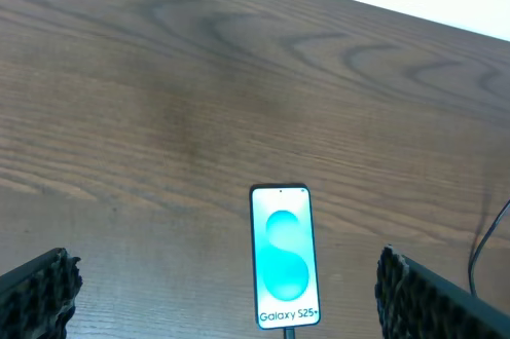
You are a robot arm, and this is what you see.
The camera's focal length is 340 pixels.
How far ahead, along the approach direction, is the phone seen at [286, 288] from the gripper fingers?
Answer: 8.0 inches.
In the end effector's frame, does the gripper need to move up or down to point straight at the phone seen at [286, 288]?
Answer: Down.
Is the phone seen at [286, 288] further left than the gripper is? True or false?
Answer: False.
